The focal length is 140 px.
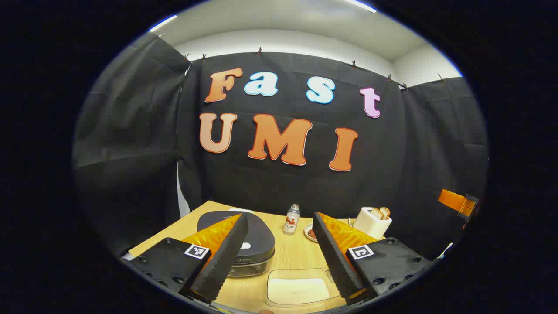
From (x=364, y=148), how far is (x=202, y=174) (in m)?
1.14

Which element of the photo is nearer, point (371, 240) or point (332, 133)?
point (371, 240)

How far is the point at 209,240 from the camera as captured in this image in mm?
85

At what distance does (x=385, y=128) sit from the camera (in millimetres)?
721

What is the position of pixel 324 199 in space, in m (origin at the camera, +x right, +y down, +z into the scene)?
(0.290, 0.294, 0.800)

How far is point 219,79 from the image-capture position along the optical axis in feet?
2.74

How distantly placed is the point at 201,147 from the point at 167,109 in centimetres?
46.4

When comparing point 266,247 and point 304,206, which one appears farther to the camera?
point 304,206

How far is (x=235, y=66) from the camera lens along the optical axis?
816 millimetres

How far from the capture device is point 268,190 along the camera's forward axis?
830 millimetres

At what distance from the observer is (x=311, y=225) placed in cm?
66.8

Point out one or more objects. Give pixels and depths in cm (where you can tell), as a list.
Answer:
- small plate (311,233)
- rice cooker (257,244): 31.7 cm
- white toaster (372,222): 46.1 cm
- wooden table (301,255): 43.9 cm
- small bottle (292,219): 56.6 cm

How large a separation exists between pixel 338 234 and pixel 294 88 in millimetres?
919

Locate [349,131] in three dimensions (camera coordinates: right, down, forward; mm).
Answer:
(433, -190, 758)

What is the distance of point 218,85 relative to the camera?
32.99 inches

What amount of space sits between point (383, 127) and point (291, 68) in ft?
2.60

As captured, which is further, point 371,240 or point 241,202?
point 241,202

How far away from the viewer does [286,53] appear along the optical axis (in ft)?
2.58
